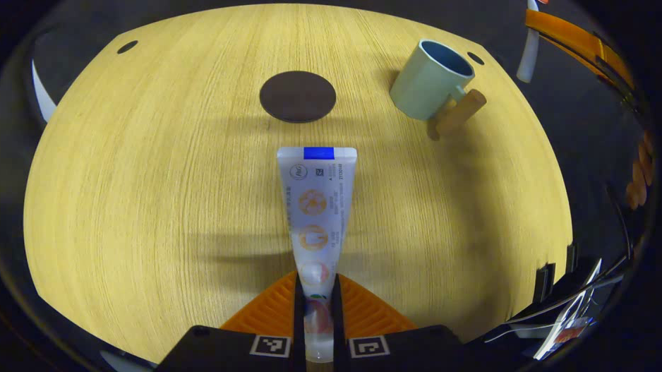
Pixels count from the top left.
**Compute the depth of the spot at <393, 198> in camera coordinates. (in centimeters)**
Its depth is about 22.6cm.

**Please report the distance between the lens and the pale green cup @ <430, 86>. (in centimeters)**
It's 21.7cm away.

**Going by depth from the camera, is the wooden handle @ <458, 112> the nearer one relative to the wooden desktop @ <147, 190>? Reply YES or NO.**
NO

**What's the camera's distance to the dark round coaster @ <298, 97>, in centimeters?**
Somewhere near 25.1cm.

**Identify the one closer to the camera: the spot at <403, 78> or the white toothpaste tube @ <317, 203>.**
The white toothpaste tube @ <317, 203> is in front.

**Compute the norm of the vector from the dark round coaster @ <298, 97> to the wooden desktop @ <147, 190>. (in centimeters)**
Just about 21.4cm.

